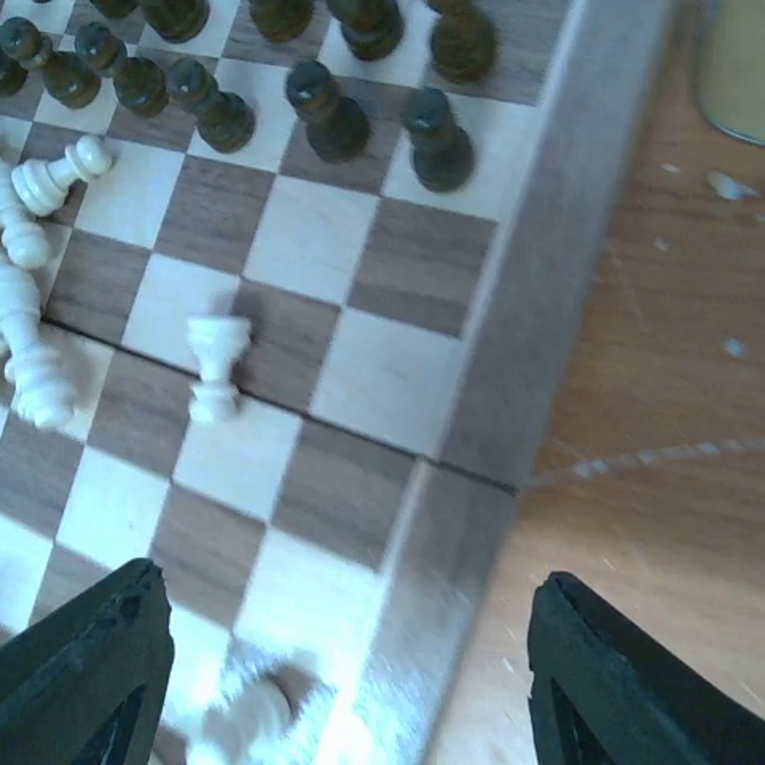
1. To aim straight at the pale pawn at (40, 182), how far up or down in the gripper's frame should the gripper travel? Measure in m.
0.041 m up
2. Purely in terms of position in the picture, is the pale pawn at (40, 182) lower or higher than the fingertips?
higher
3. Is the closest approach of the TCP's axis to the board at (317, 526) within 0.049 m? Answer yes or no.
yes
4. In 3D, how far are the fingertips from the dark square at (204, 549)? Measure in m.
about 0.078 m
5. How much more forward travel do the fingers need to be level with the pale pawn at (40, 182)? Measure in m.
about 0.112 m
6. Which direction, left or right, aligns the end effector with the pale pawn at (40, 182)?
left
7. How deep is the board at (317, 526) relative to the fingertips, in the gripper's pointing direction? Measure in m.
about 0.049 m
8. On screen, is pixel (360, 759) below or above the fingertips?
below
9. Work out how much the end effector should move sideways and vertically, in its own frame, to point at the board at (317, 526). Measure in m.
0.009 m left; 0.030 m down
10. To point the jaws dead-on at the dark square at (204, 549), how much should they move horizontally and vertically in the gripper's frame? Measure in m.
0.039 m left; 0.041 m down
